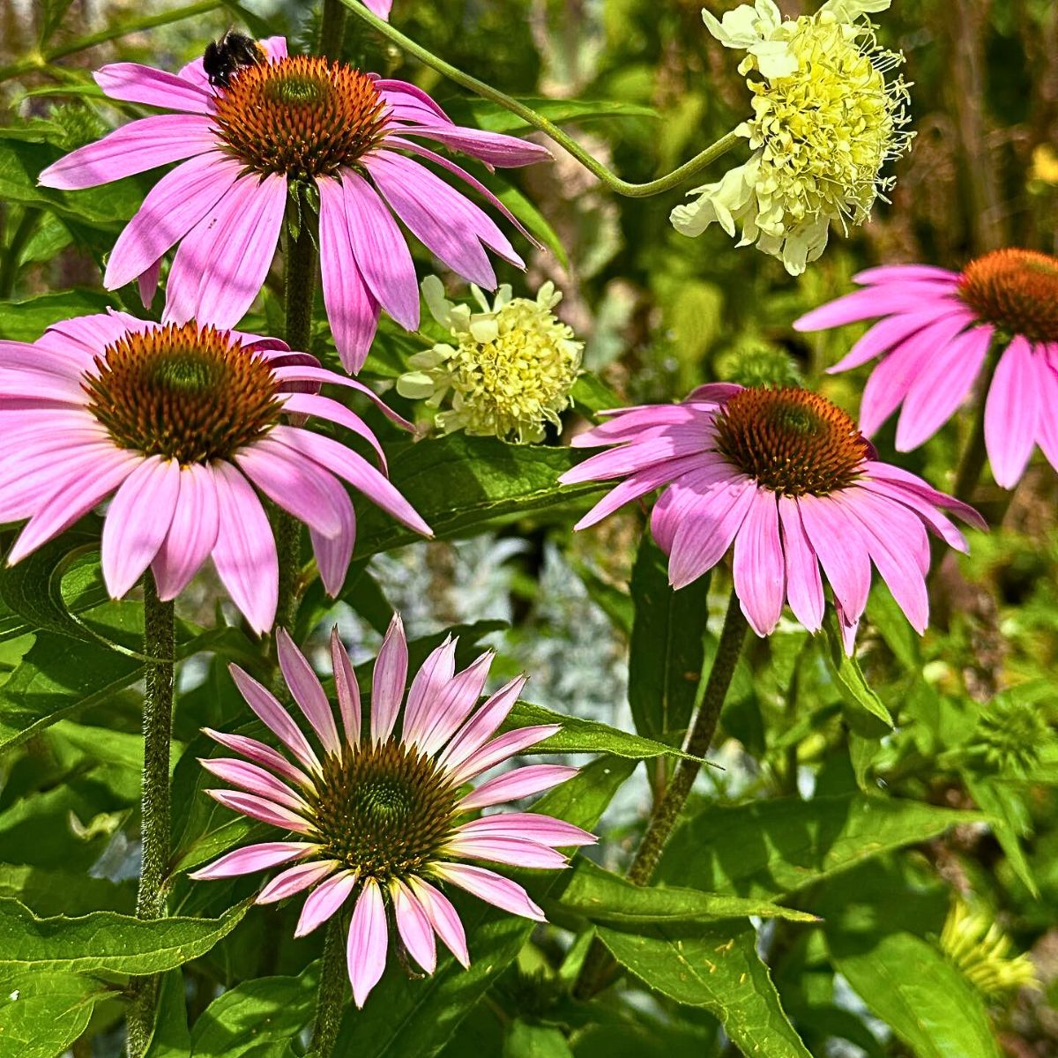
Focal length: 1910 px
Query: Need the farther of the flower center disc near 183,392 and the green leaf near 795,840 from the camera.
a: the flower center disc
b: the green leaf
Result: b
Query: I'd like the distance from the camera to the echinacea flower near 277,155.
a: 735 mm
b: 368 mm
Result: b
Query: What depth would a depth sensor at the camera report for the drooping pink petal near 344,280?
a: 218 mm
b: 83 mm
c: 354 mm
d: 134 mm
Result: c
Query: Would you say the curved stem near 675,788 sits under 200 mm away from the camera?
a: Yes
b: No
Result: b
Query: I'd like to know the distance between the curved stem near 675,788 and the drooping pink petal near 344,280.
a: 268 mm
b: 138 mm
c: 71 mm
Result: b
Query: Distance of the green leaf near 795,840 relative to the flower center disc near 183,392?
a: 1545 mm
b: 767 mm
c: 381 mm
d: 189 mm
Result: d
